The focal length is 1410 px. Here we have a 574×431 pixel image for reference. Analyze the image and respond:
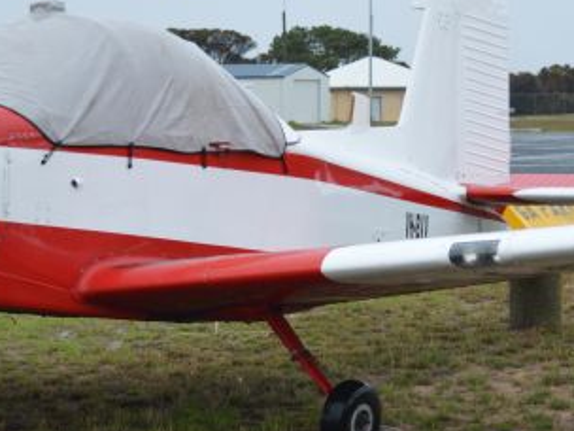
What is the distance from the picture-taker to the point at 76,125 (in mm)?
6840

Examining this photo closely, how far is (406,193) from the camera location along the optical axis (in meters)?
8.91

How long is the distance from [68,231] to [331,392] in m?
1.55

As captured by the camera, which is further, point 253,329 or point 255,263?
point 253,329

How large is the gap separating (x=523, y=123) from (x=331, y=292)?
72091 mm

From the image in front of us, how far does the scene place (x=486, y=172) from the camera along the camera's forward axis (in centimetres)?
991

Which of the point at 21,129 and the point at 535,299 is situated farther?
the point at 535,299

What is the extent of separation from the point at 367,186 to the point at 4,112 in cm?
262

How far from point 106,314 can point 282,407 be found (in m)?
1.67

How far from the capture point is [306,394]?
8.65 meters

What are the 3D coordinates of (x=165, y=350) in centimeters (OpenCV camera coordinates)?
(-88, 98, 1016)

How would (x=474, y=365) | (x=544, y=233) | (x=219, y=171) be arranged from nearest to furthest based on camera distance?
(x=544, y=233), (x=219, y=171), (x=474, y=365)

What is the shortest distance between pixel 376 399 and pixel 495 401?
1493mm

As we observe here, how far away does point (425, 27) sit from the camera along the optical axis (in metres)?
9.85

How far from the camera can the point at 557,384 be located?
8896mm

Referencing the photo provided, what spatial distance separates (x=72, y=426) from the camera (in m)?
7.67

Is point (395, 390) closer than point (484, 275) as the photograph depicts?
No

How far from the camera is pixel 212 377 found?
9150 millimetres

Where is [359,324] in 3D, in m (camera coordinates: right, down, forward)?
(0.58, 0.87, 11.23)

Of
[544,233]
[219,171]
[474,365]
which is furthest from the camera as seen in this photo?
[474,365]

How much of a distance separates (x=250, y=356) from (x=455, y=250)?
375 centimetres

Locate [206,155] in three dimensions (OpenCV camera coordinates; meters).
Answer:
(-0.42, -0.31, 7.40)

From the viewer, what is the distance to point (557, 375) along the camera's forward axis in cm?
913
